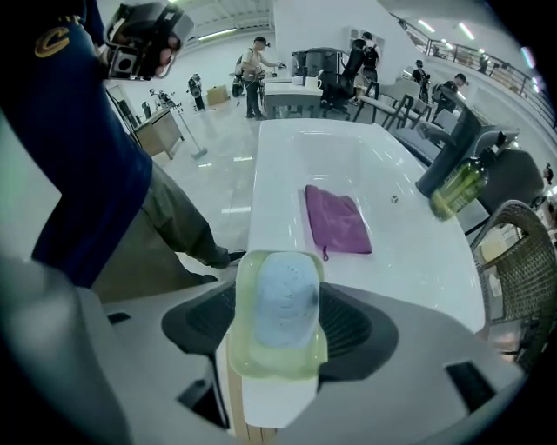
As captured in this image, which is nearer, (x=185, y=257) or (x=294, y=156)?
(x=294, y=156)

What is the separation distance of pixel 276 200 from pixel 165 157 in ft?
8.84

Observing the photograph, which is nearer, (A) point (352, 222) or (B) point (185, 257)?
(A) point (352, 222)

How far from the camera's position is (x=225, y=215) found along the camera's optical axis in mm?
1129

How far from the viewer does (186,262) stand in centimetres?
89.5

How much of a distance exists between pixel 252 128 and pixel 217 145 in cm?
69.8

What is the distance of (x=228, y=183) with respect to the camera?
132.4cm

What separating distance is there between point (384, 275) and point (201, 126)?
3401mm

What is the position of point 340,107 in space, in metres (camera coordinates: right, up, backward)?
(1.040, 1.840, -1.640)

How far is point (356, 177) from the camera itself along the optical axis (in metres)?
0.32

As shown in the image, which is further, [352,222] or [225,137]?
[225,137]

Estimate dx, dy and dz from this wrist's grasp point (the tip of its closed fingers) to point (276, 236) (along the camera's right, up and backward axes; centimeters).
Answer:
(0.5, 3.0, -5.8)

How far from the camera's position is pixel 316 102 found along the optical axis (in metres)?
0.74

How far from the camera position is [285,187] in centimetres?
20.9

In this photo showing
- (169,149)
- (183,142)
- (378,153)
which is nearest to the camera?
(378,153)

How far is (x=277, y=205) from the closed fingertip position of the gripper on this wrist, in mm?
110

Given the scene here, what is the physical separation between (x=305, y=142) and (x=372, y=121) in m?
1.71

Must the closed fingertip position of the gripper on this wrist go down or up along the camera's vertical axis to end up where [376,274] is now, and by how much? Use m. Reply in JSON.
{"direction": "down", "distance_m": 0.049}

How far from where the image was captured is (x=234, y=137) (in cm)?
182.6

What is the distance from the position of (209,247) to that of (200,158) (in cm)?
166.4

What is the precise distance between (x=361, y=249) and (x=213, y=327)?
270mm

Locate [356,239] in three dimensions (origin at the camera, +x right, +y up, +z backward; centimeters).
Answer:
(16.1, -4.3, -24.2)

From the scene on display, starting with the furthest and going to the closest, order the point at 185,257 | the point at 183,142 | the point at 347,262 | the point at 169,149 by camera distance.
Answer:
the point at 183,142
the point at 169,149
the point at 185,257
the point at 347,262

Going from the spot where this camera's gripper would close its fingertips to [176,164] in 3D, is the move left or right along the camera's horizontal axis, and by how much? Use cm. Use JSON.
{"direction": "left", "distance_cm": 152.3}

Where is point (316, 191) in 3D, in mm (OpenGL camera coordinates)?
(84, 59, -275)

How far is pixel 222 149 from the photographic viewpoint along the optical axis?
1670 millimetres

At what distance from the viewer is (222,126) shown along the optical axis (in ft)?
6.88
